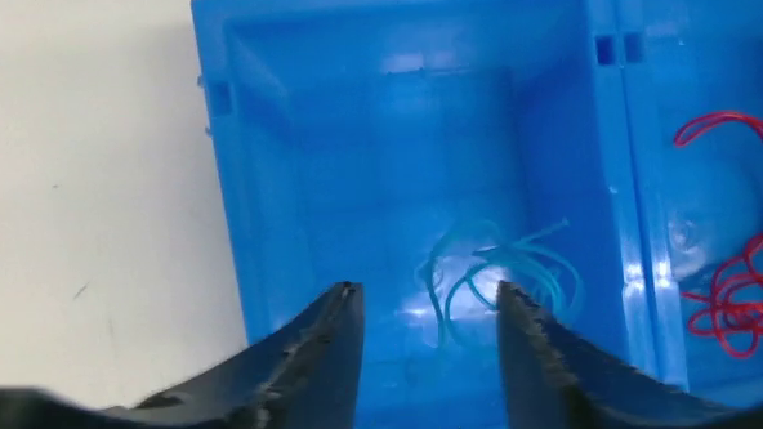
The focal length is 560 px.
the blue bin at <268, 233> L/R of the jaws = left
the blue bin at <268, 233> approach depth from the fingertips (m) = 0.056
